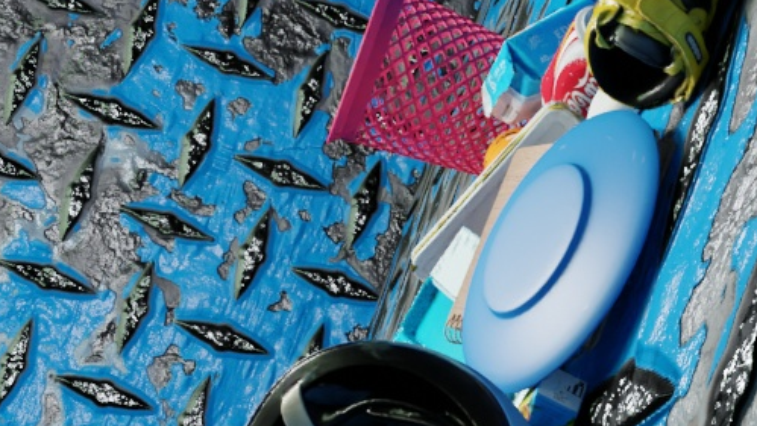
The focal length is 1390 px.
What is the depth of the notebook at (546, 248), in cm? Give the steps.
Edge pixels: (639, 112), (492, 382)
Actual span ≈ 22.9 cm
Span in the image = √((639 - 492)² + (382 - 112)²) = 307 px
Depth = focal length × actual span / span in the image = 1390 × 22.9 / 307 = 103.7 cm
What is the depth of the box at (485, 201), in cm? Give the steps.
Edge pixels: (565, 107), (416, 274)
Actual span ≈ 20.1 cm
Span in the image = √((565 - 416)² + (274 - 107)²) = 224 px
Depth = focal length × actual span / span in the image = 1390 × 20.1 / 224 = 124.7 cm
